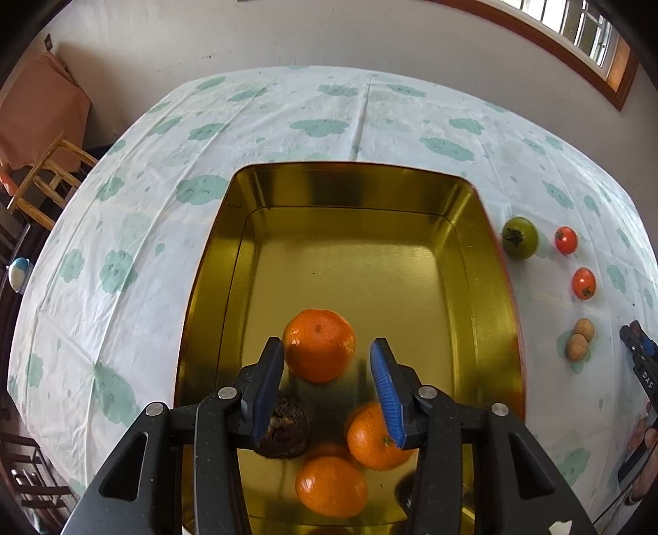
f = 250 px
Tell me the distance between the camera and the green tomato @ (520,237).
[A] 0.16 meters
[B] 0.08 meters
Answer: [A]
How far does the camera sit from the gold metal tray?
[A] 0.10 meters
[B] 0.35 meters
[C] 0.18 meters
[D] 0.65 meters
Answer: [C]
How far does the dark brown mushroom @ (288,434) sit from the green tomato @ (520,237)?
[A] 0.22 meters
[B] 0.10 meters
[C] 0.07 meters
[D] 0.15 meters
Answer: [A]
